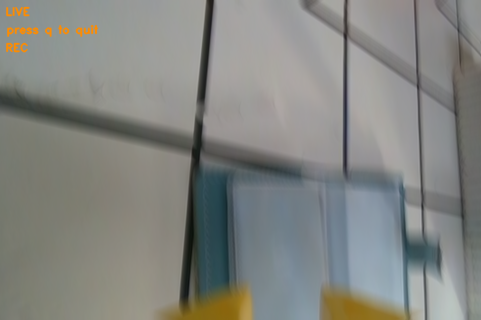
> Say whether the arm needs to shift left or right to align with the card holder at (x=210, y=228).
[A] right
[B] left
B
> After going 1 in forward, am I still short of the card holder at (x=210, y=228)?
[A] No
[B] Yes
B
